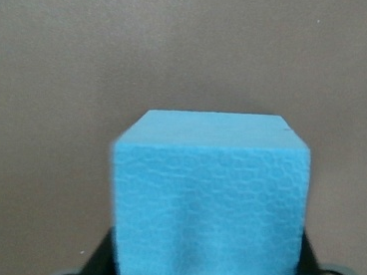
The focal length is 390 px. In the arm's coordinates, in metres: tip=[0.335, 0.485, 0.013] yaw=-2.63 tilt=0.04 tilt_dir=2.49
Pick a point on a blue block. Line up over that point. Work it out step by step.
Blue block: pixel (209, 208)
Spot straight below the gripper: (207, 240)
Error right in the picture ≈ 0.004 m
Error up in the picture ≈ 0.033 m
Picture right, in the arm's axes = (cos(yaw), sin(yaw)) = (cos(-2.63), sin(-2.63)) = (-0.872, -0.490)
Picture up, in the arm's axes = (-sin(yaw), cos(yaw)) = (0.490, -0.872)
Move = error right · picture right + error up · picture up = 0.004 · (-0.872, -0.490) + 0.033 · (0.490, -0.872) = (0.013, -0.031) m
Target = tip + move = (0.335, 0.485) + (0.013, -0.031) = (0.348, 0.454) m
Distance to move = √(0.013² + (-0.031)²) = 0.034 m
Already lined up (within 0.02 m)? 0.034 ≥ 0.02, so no
